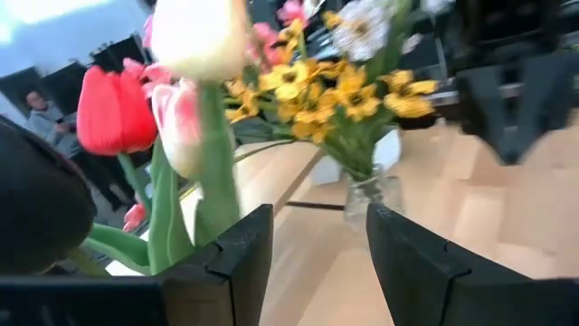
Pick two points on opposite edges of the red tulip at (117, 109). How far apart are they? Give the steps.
Actual size ≈ 4.0 cm
Opposite edges: (117, 72), (117, 153)
Size in pixels = 153 - 72 = 81 px
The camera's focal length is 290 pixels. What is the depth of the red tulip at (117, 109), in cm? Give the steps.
Distance from the camera = focal length * actual size / size in pixels = 290 * 4.0 / 81 = 14.3 cm
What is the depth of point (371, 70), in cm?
22.4
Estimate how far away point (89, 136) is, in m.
0.135
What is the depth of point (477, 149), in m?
0.495
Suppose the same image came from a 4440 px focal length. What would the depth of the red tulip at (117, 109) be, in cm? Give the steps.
Distance from the camera = focal length * actual size / size in pixels = 4440 * 4.0 / 81 = 219.3 cm
